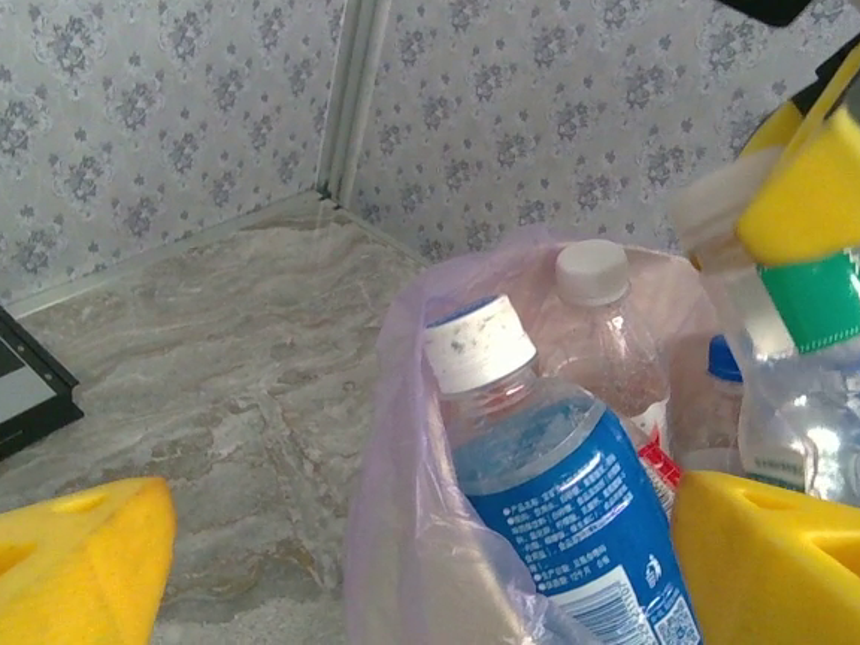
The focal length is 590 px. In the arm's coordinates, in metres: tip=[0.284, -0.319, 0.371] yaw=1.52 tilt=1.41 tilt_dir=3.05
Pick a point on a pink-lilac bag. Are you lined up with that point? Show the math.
Pink-lilac bag: pixel (432, 578)
Spot straight below the gripper: below the picture
Offset right in the picture ≈ 0.018 m
Offset up in the picture ≈ 0.023 m
Picture right, in the arm's axes = (cos(yaw), sin(yaw)) = (cos(1.52), sin(1.52)) = (0.051, 0.999)
Picture up, in the arm's axes = (-sin(yaw), cos(yaw)) = (-0.999, 0.051)
Move = offset right × picture right + offset up × picture up = 0.018 × (0.051, 0.999) + 0.023 × (-0.999, 0.051) = (-0.022, 0.019) m
Goal = tip + move = (0.284, -0.319) + (-0.022, 0.019) = (0.262, -0.300) m
Length of the move = √((-0.022)² + 0.019²) = 0.029 m
Lined up (within 0.02 m)? 0.029 ≥ 0.02, so no
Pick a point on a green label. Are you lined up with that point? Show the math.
Green label: pixel (827, 300)
Spot straight below the gripper: below the picture
Offset right in the picture ≈ 0.110 m
Offset up in the picture ≈ 0.072 m
Picture right, in the arm's axes = (cos(yaw), sin(yaw)) = (cos(1.52), sin(1.52)) = (0.051, 0.999)
Picture up, in the arm's axes = (-sin(yaw), cos(yaw)) = (-0.999, 0.051)
Move = offset right × picture right + offset up × picture up = 0.110 × (0.051, 0.999) + 0.072 × (-0.999, 0.051) = (-0.066, 0.114) m
Goal = tip + move = (0.284, -0.319) + (-0.066, 0.114) = (0.218, -0.205) m
Length of the move = √((-0.066)² + 0.114²) = 0.132 m
Lined up (within 0.02 m)? 0.132 ≥ 0.02, so no
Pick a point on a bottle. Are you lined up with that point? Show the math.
Bottle: pixel (611, 360)
Spot straight below the gripper: below the picture
Offset right in the picture ≈ 0.113 m
Offset up in the picture ≈ 0.150 m
Picture right, in the arm's axes = (cos(yaw), sin(yaw)) = (cos(1.52), sin(1.52)) = (0.051, 0.999)
Picture up, in the arm's axes = (-sin(yaw), cos(yaw)) = (-0.999, 0.051)
Move = offset right × picture right + offset up × picture up = 0.113 × (0.051, 0.999) + 0.150 × (-0.999, 0.051) = (-0.144, 0.121) m
Goal = tip + move = (0.284, -0.319) + (-0.144, 0.121) = (0.140, -0.198) m
Length of the move = √((-0.144)² + 0.121²) = 0.188 m
Lined up (within 0.02 m)? 0.188 ≥ 0.02, so no
